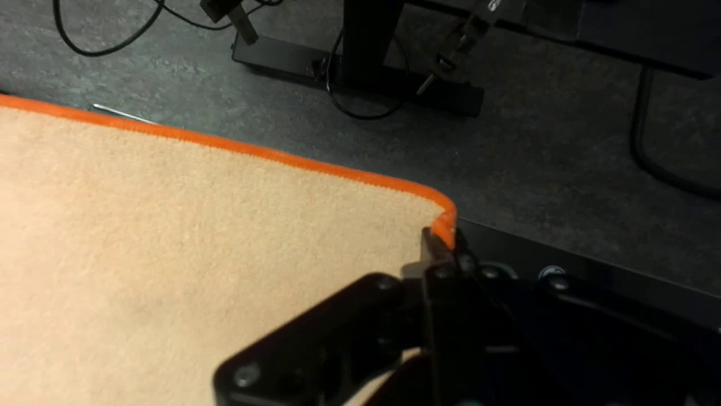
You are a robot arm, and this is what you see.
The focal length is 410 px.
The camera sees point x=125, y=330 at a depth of 196 millimetres.
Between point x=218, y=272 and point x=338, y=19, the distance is 1016 millimetres.
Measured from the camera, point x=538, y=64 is 1111 millimetres away.
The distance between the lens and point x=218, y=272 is 196 millimetres.
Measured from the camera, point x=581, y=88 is 1121 millimetres away.
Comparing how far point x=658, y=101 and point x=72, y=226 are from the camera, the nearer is point x=72, y=226.
